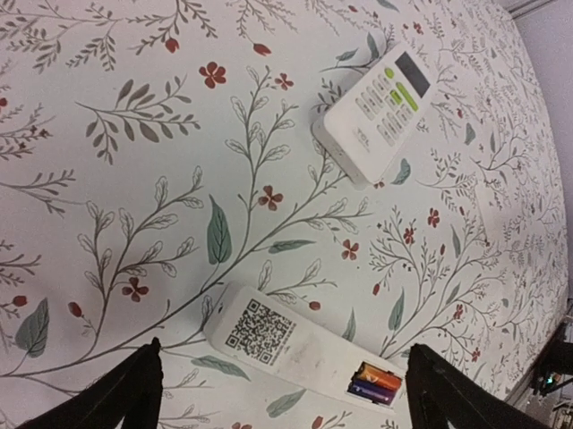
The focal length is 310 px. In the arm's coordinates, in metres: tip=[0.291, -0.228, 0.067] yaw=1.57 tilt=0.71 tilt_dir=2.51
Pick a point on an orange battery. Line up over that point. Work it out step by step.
Orange battery: pixel (369, 373)
Where the gripper would land: (242, 331)
Error right in the image ≈ 0.080 m
Error up in the image ≈ -0.040 m
Image right, in the arm's axes = (cos(yaw), sin(yaw)) = (cos(1.57), sin(1.57)) = (0.001, 1.000)
Image up, in the arm's axes = (-sin(yaw), cos(yaw)) = (-1.000, 0.001)
Move = error right * image right + error up * image up = 0.080 * (0.001, 1.000) + (-0.040) * (-1.000, 0.001) = (0.040, 0.080) m
Goal = tip + move = (0.291, -0.228) + (0.040, 0.080) = (0.331, -0.148) m
Length of the move = sqrt(0.040^2 + 0.080^2) = 0.089 m
Lined up to begin with (within 0.02 m)? 0.089 >= 0.02, so no
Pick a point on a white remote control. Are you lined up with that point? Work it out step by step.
White remote control: pixel (364, 129)
Where the gripper would land: (242, 331)
Error right in the image ≈ 0.081 m
Error up in the image ≈ 0.113 m
Image right, in the arm's axes = (cos(yaw), sin(yaw)) = (cos(1.57), sin(1.57)) = (0.001, 1.000)
Image up, in the arm's axes = (-sin(yaw), cos(yaw)) = (-1.000, 0.001)
Move = error right * image right + error up * image up = 0.081 * (0.001, 1.000) + 0.113 * (-1.000, 0.001) = (-0.113, 0.081) m
Goal = tip + move = (0.291, -0.228) + (-0.113, 0.081) = (0.178, -0.147) m
Length of the move = sqrt((-0.113)^2 + 0.081^2) = 0.139 m
Lined up (within 0.02 m)? 0.139 >= 0.02, so no
